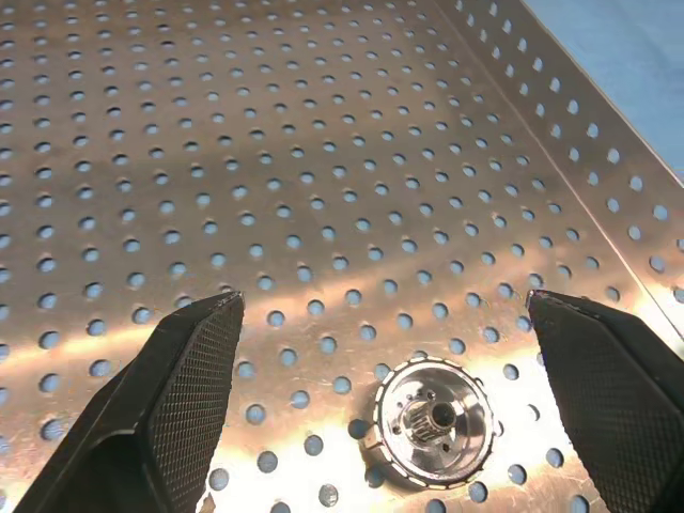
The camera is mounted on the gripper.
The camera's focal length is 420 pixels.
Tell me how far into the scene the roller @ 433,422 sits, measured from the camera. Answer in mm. approximately 159 millimeters
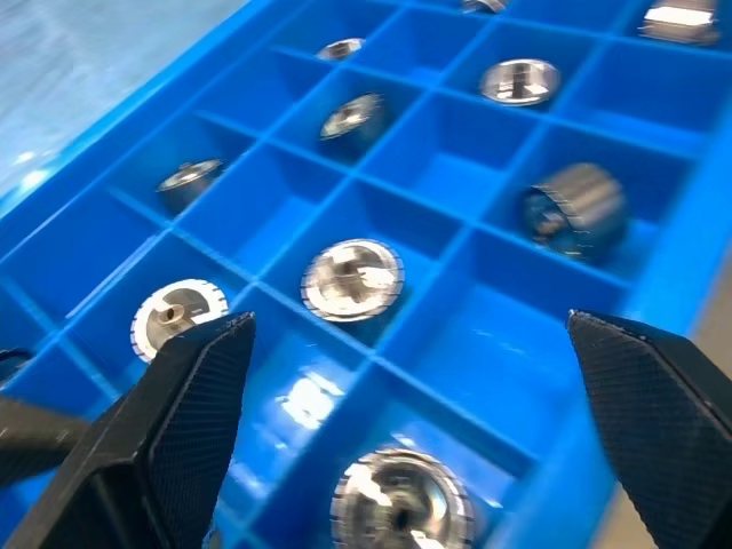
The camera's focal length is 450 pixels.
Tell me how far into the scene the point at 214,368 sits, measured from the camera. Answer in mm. approximately 79 millimeters
